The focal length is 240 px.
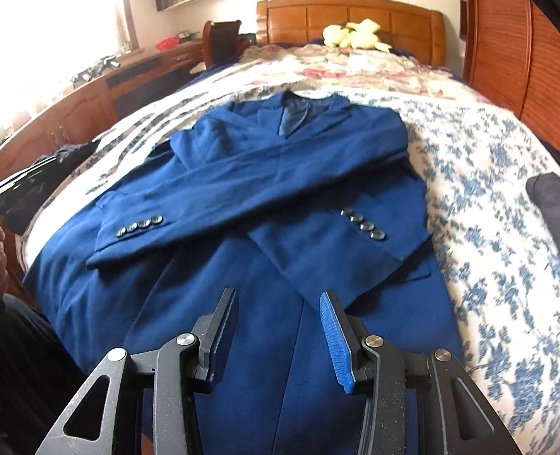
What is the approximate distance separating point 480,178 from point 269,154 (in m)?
0.353

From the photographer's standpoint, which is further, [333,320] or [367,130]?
[367,130]

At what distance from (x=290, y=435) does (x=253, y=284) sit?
0.376ft

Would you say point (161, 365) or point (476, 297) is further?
point (476, 297)

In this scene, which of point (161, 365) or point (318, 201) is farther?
point (318, 201)

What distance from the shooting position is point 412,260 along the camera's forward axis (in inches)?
7.20

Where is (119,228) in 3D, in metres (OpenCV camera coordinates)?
(-0.181, 0.000, 0.226)

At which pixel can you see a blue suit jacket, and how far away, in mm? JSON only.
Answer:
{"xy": [270, 194], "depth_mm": 243}

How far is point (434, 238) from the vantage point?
0.716 feet

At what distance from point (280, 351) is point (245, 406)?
0.146 ft

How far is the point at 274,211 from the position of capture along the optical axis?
0.238 meters

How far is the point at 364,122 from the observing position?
1.346 feet

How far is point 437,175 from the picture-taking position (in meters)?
0.301

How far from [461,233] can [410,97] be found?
1.806ft

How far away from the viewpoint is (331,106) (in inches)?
18.89

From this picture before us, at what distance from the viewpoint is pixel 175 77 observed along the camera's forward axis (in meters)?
1.376

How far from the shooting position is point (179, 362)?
62mm

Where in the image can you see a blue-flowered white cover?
[498,209]

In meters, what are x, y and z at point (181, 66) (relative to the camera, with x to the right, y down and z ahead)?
(-0.737, -1.216, 1.378)
